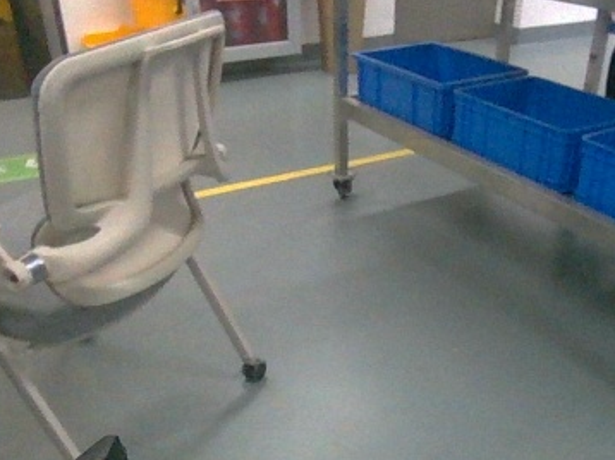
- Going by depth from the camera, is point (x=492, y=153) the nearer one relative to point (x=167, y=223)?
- No.
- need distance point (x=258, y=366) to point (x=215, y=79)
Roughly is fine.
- Approximately 0.7 meters.
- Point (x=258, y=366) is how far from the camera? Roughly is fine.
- Approximately 1.7 meters.
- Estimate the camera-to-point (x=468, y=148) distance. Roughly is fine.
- Approximately 2.0 meters.
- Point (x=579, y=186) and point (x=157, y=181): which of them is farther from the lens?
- Point (x=579, y=186).
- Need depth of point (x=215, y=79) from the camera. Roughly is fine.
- Approximately 1.3 meters.
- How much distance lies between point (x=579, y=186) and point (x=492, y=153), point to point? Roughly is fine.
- Approximately 0.3 meters.
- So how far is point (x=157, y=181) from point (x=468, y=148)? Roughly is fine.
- Approximately 1.1 meters.
